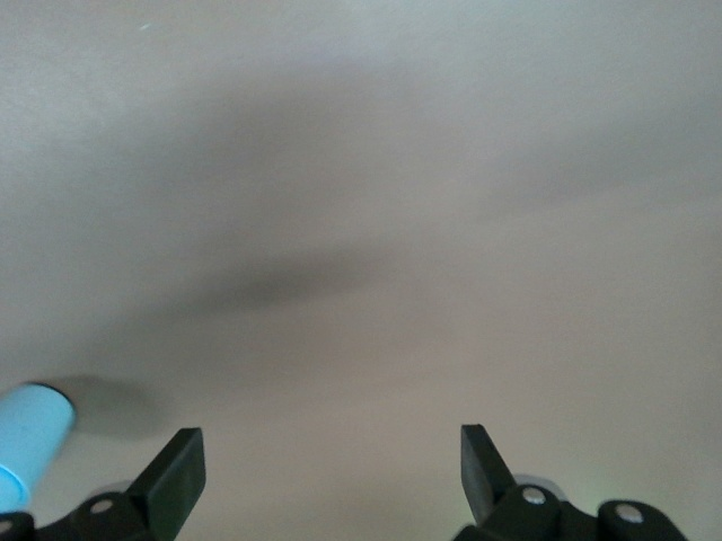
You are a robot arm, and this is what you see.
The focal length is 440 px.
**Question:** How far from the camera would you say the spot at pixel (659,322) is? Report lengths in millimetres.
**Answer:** 367 mm

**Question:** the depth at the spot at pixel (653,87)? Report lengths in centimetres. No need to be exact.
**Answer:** 28 cm

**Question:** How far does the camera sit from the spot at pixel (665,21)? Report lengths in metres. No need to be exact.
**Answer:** 0.26 m

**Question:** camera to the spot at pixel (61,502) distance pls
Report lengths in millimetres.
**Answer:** 469 mm

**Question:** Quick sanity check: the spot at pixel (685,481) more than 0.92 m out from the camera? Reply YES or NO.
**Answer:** NO

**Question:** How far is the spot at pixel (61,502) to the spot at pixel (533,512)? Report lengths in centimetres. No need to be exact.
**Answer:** 56 cm

